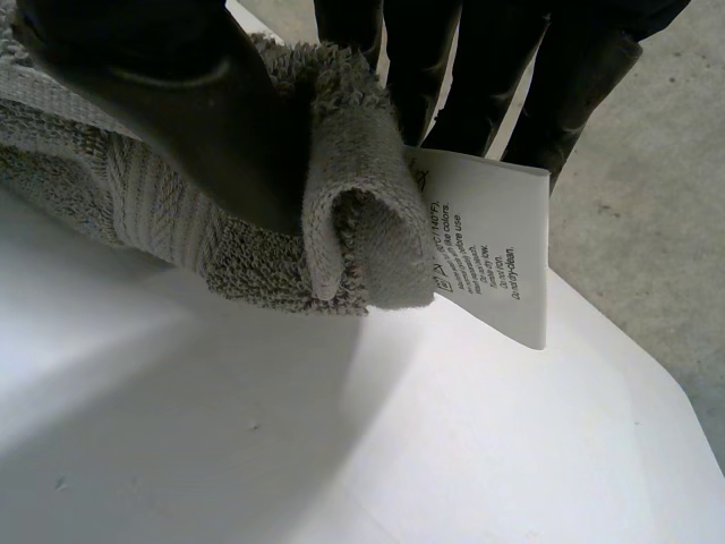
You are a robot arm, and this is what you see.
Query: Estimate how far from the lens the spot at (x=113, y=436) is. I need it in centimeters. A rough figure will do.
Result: about 13 centimeters
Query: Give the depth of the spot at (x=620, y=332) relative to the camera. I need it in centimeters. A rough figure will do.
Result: about 60 centimeters
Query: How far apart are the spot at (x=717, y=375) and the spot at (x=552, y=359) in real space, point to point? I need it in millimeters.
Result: about 385 millimeters
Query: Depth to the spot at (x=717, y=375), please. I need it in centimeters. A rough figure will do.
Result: about 59 centimeters
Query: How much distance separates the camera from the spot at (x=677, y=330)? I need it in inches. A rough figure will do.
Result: about 23 inches
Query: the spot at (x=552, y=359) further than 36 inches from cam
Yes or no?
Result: no
